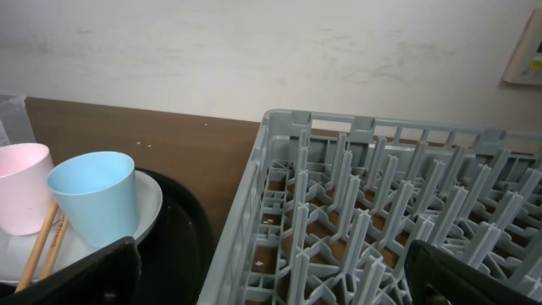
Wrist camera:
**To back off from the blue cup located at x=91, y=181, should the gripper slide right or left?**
Right.

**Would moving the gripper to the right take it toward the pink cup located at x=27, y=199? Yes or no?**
No.

